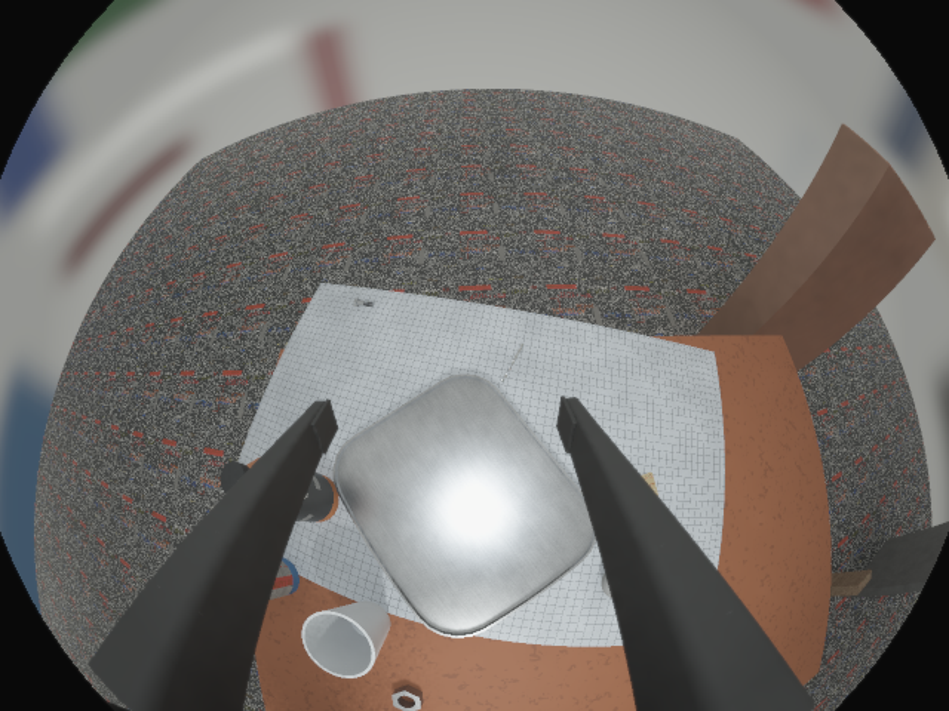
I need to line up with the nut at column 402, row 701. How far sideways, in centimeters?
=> left: 7.4
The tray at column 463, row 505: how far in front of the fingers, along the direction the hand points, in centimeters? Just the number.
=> 13.1
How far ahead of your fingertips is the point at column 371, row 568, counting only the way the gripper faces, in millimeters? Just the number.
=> 69
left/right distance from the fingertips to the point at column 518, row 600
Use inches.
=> right: 2.3
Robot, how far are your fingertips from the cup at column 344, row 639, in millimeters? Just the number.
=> 334
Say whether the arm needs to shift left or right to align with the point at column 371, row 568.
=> left
